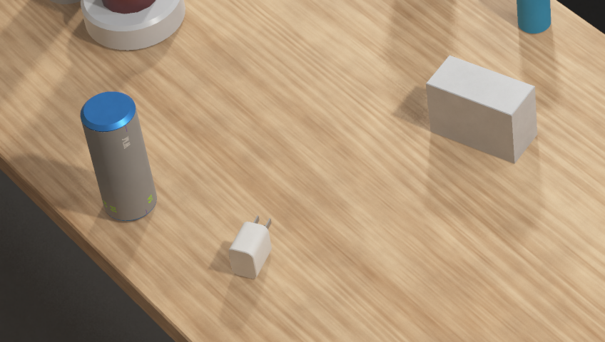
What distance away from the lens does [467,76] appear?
7.076ft

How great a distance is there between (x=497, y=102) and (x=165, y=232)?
0.345m

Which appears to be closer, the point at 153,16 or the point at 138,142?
the point at 138,142

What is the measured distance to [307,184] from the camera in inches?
85.68

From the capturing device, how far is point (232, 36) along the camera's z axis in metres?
2.335

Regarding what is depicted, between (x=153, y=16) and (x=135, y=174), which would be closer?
(x=135, y=174)

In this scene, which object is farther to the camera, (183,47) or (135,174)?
(183,47)

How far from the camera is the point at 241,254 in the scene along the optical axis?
2077mm

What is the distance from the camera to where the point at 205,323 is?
2068 mm

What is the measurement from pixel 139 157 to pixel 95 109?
0.066 meters

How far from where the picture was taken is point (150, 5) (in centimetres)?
233.0

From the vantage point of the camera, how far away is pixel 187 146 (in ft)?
7.319

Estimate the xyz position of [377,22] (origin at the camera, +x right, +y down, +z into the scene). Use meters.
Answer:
(0.078, -0.156, 2.325)

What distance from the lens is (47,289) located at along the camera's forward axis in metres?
2.939

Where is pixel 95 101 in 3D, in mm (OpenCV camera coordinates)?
(-195, -66, 2096)

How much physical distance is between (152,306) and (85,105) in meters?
0.200

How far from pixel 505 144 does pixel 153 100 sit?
37.8 cm
